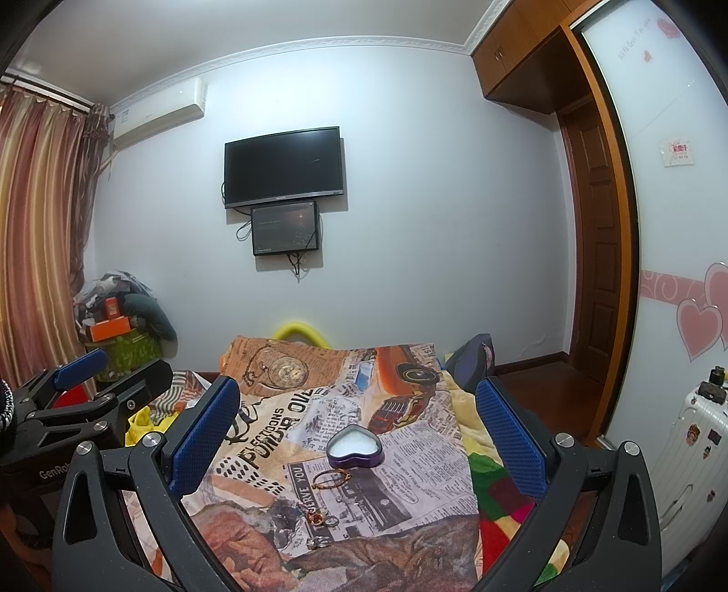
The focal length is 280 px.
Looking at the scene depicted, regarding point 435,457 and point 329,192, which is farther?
point 329,192

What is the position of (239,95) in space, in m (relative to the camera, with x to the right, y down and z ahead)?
(-0.796, -1.415, 1.433)

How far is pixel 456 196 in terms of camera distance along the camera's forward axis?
1612 millimetres

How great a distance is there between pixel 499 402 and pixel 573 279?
228.0 cm

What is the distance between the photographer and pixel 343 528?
28.8 cm

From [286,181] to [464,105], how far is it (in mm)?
1338

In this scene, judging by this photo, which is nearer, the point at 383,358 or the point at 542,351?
the point at 383,358

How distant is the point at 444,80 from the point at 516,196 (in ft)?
3.192

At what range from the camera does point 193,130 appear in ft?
4.790

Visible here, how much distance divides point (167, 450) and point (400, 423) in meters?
0.578

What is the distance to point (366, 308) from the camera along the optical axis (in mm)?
1712

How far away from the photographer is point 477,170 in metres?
1.585

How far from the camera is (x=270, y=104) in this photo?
57.60 inches

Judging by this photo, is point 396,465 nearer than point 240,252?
Yes

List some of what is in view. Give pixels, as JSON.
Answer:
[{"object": "gold bracelet", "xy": [331, 479]}, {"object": "white suitcase", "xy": [692, 456]}]

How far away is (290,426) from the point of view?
559 mm

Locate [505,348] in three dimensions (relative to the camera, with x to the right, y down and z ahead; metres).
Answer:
(1.088, 0.336, 1.813)

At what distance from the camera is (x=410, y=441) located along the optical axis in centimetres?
49.7
